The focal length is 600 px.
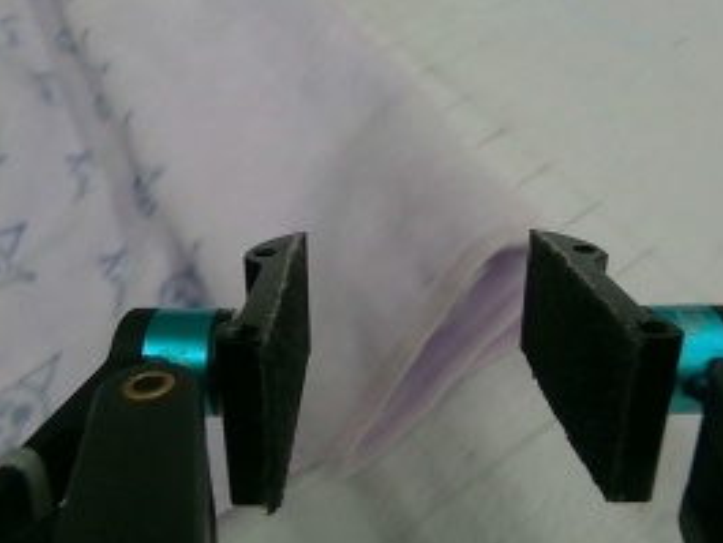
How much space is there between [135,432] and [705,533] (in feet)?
0.214

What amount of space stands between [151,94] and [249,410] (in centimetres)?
18.1

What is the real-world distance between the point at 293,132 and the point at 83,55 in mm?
110

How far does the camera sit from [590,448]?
3.16 inches

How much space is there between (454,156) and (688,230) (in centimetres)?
6.7

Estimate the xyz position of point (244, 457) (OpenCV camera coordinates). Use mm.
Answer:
(-15, 24, 76)

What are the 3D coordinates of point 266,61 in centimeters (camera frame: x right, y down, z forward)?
(-3.6, -7.9, 22.2)

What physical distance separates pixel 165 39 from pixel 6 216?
3.76 inches

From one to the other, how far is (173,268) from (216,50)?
0.102m

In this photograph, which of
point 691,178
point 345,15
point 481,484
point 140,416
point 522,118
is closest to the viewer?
point 140,416

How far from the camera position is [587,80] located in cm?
19.6

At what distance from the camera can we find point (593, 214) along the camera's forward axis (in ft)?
0.551

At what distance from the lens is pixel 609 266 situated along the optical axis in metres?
0.159

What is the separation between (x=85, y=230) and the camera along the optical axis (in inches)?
7.46

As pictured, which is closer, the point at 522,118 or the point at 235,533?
the point at 235,533

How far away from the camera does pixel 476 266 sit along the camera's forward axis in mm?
132

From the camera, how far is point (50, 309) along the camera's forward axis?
175 mm

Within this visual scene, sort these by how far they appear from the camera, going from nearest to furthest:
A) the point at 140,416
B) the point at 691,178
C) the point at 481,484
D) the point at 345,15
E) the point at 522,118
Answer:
1. the point at 140,416
2. the point at 481,484
3. the point at 691,178
4. the point at 522,118
5. the point at 345,15

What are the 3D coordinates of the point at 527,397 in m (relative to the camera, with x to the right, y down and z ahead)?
(0.040, 0.030, 0.143)

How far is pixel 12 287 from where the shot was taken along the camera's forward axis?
0.593 ft

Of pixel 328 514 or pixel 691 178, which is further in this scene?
pixel 691 178

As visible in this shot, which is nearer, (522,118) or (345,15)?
(522,118)

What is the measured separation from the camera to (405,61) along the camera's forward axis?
211 millimetres
